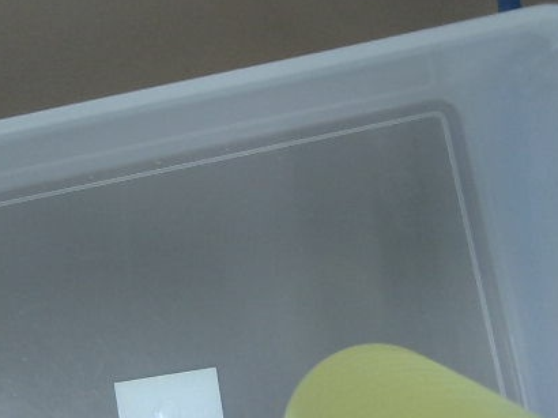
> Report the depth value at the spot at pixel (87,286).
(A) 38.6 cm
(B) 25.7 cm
B
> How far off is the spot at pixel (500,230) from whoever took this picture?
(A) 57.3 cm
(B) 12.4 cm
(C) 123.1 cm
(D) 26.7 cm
D
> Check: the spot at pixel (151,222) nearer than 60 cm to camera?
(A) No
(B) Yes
B
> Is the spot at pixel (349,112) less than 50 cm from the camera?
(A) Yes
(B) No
A
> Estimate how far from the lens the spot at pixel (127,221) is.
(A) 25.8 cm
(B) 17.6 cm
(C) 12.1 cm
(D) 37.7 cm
A
